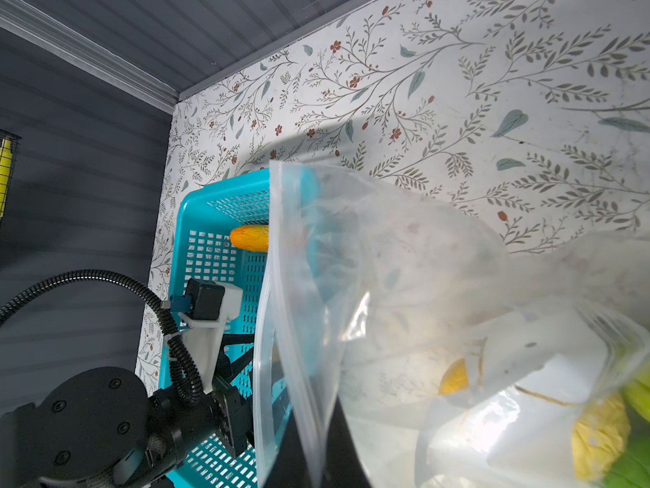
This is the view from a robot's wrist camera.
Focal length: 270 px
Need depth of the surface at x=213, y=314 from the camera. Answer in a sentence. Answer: The surface at x=213, y=314 lies at roughly 250 mm from the camera.
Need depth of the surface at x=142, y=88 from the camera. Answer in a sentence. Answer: The surface at x=142, y=88 lies at roughly 656 mm from the camera.
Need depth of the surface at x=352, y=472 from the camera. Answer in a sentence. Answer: The surface at x=352, y=472 lies at roughly 59 mm from the camera.
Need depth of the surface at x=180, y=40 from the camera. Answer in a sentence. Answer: The surface at x=180, y=40 lies at roughly 543 mm from the camera.
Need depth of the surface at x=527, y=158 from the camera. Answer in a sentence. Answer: The surface at x=527, y=158 lies at roughly 261 mm from the camera.
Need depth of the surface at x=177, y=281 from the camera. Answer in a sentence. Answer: The surface at x=177, y=281 lies at roughly 398 mm from the camera.
